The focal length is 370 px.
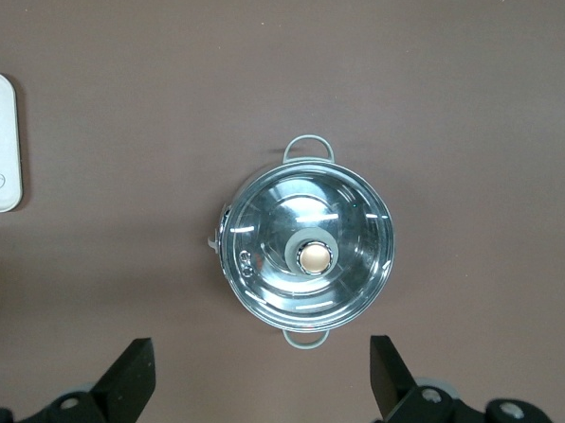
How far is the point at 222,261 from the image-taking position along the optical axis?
509 mm

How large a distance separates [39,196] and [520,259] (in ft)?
2.779

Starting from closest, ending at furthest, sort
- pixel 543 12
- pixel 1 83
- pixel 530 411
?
pixel 530 411 → pixel 1 83 → pixel 543 12

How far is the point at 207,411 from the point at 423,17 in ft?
2.564

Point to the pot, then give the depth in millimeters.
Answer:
[308,255], 453 millimeters

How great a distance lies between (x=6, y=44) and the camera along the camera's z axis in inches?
22.40

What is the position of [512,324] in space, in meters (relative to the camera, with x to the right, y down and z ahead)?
(0.433, 0.212, 0.680)

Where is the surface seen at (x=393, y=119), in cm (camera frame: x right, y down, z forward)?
(19.0, -15.7, 62.1)

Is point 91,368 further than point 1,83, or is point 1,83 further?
point 91,368

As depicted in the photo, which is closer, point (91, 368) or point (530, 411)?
point (530, 411)

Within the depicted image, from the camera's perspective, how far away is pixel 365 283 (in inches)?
21.04

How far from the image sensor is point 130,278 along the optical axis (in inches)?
24.55

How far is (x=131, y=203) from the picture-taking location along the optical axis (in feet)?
2.001

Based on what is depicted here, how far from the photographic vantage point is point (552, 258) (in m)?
0.670

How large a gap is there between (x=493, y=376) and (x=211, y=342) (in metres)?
0.535

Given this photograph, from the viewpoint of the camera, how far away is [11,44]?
56.9cm

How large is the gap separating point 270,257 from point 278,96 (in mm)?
265

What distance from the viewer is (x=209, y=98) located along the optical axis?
0.599m
